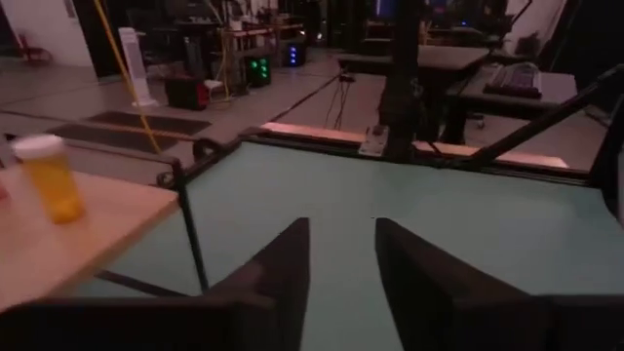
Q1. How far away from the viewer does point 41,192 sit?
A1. 0.7 feet

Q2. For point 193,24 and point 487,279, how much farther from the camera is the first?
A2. 13.8 feet

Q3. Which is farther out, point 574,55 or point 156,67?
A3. point 156,67

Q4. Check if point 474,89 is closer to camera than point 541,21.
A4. yes

